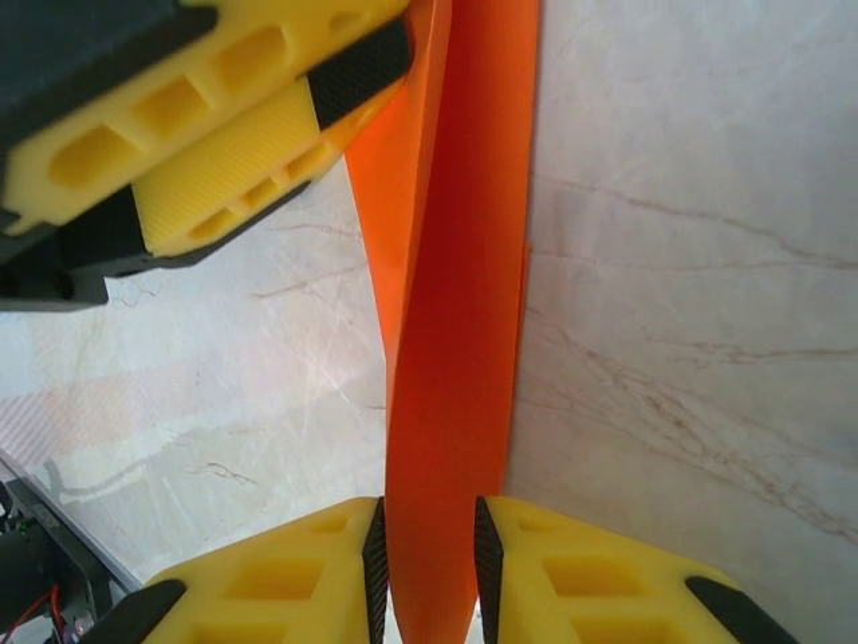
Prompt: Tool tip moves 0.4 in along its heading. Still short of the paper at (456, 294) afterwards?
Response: Yes

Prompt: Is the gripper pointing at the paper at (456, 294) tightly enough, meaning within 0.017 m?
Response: No

